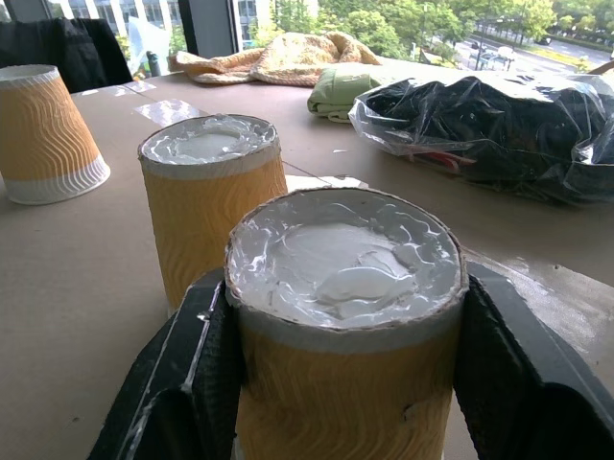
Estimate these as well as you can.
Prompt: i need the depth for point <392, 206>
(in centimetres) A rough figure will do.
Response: 10 centimetres.

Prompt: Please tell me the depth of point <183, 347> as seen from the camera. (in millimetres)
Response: 64 millimetres.

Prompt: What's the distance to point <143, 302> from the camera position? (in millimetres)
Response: 183 millimetres.

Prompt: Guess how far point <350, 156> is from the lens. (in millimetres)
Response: 318 millimetres.

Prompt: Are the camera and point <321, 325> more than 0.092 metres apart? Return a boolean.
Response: False

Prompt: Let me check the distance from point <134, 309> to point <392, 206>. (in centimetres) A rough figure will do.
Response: 14 centimetres.

